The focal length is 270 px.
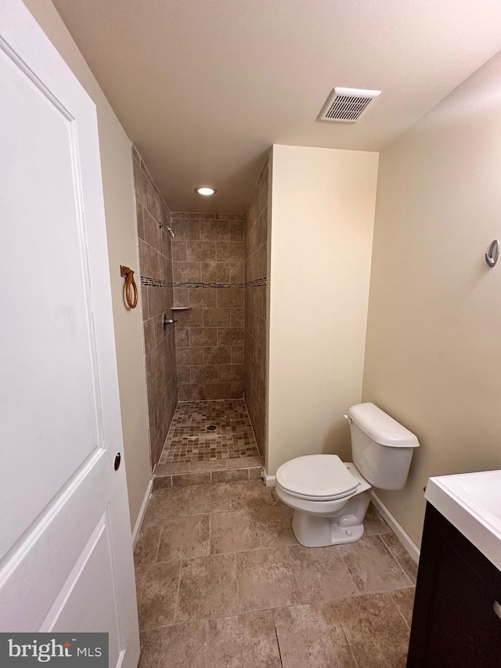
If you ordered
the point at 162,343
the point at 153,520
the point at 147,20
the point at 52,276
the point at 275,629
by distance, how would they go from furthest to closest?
1. the point at 162,343
2. the point at 153,520
3. the point at 275,629
4. the point at 147,20
5. the point at 52,276

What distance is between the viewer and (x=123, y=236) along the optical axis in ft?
4.85

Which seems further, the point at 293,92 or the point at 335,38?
the point at 293,92

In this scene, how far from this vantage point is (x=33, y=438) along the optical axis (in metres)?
0.52

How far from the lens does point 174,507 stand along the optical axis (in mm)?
1859

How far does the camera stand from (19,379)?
49 centimetres

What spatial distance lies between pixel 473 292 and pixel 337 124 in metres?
1.10

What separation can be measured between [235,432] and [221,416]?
43 centimetres

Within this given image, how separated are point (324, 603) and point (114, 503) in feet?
3.79

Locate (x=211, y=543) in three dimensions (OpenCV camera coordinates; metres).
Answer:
(-0.23, 1.25, 1.58)

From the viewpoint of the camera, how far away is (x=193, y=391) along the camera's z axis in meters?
3.45

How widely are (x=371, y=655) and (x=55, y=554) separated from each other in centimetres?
135

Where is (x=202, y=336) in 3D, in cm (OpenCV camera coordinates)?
(-61, 3, 338)

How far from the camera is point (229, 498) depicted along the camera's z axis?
1.93m

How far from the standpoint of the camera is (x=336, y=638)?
114 centimetres

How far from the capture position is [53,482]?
0.57 meters

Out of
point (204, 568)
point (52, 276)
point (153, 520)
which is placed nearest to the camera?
point (52, 276)

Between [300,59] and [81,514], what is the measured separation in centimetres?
167

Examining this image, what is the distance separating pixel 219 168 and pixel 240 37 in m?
1.04

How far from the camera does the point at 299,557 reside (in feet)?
4.93

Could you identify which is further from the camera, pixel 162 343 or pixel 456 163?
pixel 162 343

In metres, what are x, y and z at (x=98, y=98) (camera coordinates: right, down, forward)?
(-0.66, -1.02, 1.15)

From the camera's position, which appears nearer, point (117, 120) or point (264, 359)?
point (117, 120)
